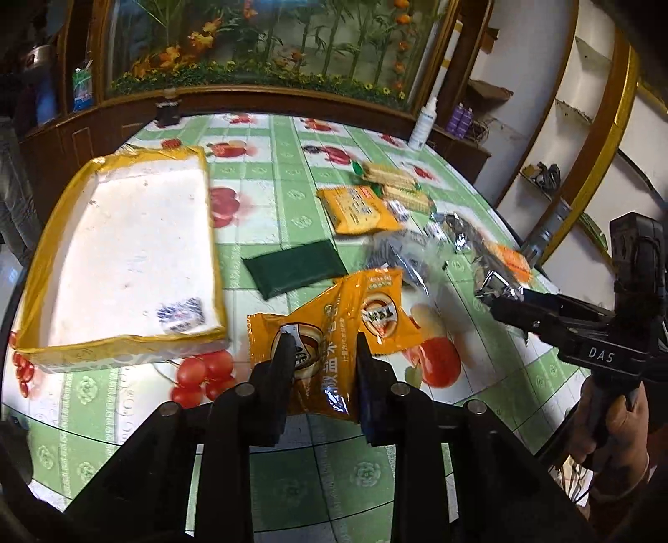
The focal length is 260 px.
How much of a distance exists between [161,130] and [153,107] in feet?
2.700

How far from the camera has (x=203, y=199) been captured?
0.941 feet

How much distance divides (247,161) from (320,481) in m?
0.425

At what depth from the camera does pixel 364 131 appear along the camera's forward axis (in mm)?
649

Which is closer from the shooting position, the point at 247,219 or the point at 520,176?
the point at 247,219

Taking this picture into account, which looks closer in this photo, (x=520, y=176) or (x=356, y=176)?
(x=356, y=176)

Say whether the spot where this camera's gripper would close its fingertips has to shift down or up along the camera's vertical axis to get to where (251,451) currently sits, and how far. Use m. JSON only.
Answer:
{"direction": "down", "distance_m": 0.081}

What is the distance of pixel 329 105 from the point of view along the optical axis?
3.797ft

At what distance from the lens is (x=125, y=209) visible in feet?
0.804

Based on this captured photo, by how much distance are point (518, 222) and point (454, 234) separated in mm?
1313

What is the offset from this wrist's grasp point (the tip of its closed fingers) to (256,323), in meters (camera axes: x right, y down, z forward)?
(-0.038, -0.006, 0.015)

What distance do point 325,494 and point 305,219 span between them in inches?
10.97

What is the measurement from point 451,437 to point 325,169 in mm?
417

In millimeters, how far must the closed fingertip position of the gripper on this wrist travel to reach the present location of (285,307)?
92

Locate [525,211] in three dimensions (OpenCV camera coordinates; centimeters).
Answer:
(118.9, -36.0, 111.9)

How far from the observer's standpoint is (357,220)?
0.283 m

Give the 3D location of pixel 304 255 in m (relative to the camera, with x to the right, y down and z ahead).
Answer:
(-0.017, -0.019, 0.253)

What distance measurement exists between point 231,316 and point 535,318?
0.229 metres

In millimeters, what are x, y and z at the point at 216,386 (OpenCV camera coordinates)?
(-74, 79, 158)

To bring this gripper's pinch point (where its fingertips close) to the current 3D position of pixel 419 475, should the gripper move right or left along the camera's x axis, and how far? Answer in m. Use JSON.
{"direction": "right", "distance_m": 0.022}

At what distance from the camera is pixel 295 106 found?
1.125 metres

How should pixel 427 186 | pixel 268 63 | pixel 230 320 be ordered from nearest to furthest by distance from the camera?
pixel 230 320 → pixel 427 186 → pixel 268 63

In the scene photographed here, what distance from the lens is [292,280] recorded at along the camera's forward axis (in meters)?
0.227

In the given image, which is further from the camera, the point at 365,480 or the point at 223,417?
the point at 365,480

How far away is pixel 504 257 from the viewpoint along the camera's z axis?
1.090 feet

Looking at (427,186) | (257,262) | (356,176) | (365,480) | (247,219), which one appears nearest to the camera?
(365,480)

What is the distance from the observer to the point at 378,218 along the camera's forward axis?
290 millimetres
